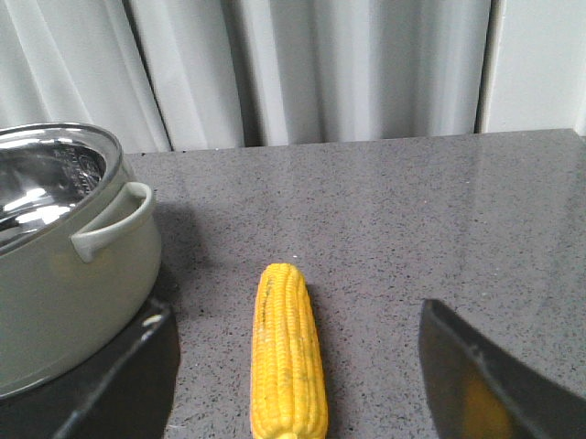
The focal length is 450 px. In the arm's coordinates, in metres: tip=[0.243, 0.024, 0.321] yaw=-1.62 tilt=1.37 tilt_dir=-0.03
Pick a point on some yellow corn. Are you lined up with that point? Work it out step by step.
Yellow corn: pixel (287, 389)
Going straight down, the gripper lands: below the image
Error right in the image: about -0.021 m
Error up in the image: about 0.093 m
Image right, in the arm's axes = (cos(yaw), sin(yaw)) = (cos(-1.62), sin(-1.62)) = (-0.049, -0.999)
Image up, in the arm's axes = (-sin(yaw), cos(yaw)) = (0.999, -0.049)
Move = error right * image right + error up * image up = -0.021 * (-0.049, -0.999) + 0.093 * (0.999, -0.049) = (0.094, 0.016) m
Goal = tip + move = (0.243, 0.024) + (0.094, 0.016) = (0.337, 0.040) m
Length of the move = sqrt(0.094^2 + 0.016^2) = 0.095 m
Lined up (within 0.02 m)? 0.095 >= 0.02, so no
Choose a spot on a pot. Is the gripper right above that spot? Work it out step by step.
Pot: pixel (80, 240)
Going straight down, the gripper lands: below the image
Error right in the image: about -0.155 m
Error up in the image: about 0.171 m
Image right, in the arm's axes = (cos(yaw), sin(yaw)) = (cos(-1.62), sin(-1.62)) = (-0.049, -0.999)
Image up, in the arm's axes = (-sin(yaw), cos(yaw)) = (0.999, -0.049)
Move = error right * image right + error up * image up = -0.155 * (-0.049, -0.999) + 0.171 * (0.999, -0.049) = (0.178, 0.146) m
Goal = tip + move = (0.243, 0.024) + (0.178, 0.146) = (0.421, 0.170) m
Length of the move = sqrt(0.178^2 + 0.146^2) = 0.230 m
Lined up (within 0.02 m)? 0.230 >= 0.02, so no
